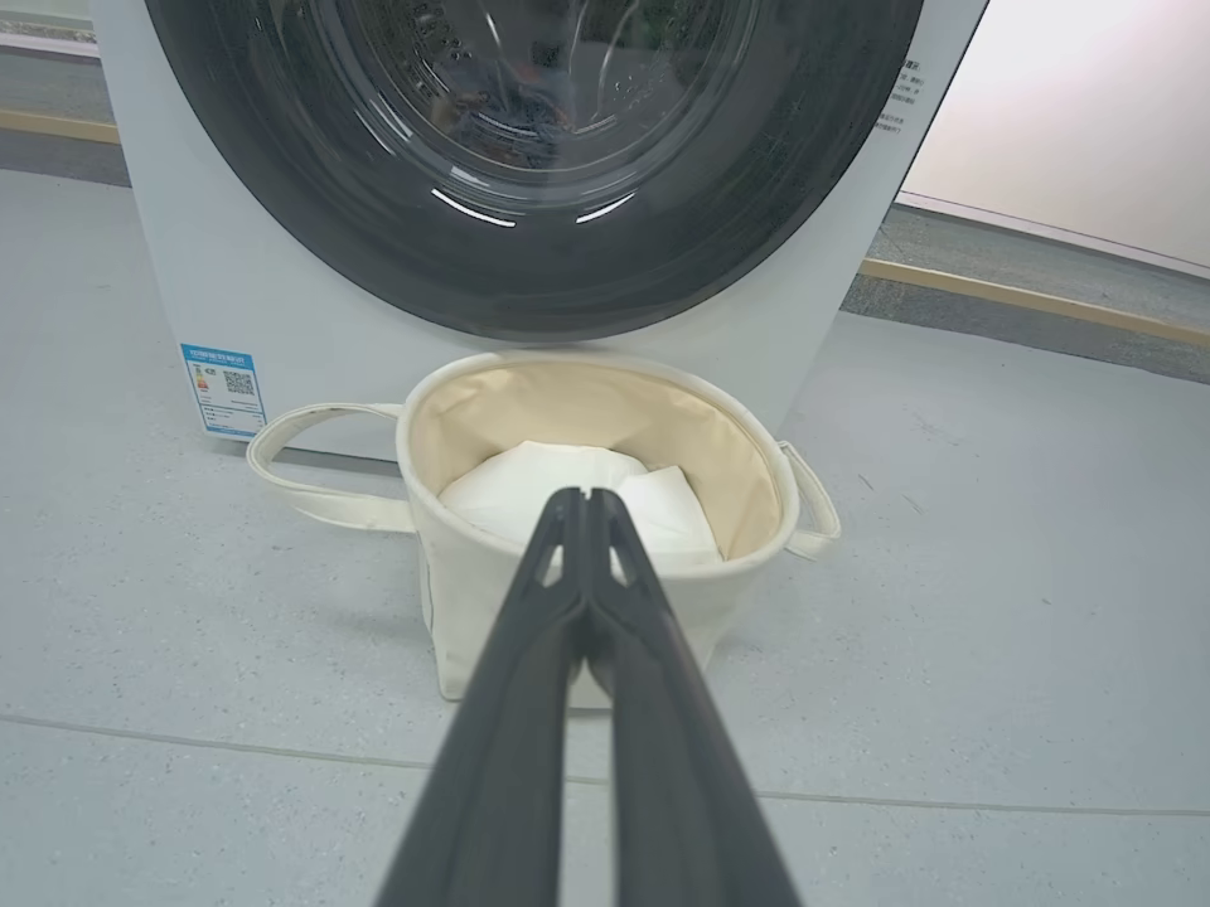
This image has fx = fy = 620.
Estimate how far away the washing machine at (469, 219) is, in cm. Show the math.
Real size ~ 60.2 cm
Opposite edges: (141, 219), (881, 219)
Size in pixels = 881 - 141 = 740 px
Distance = focal length * real size / size in pixels = 620 * 60.2 / 740 = 50.4 cm
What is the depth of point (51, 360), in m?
0.771
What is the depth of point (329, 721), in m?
0.501
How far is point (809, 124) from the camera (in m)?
0.420
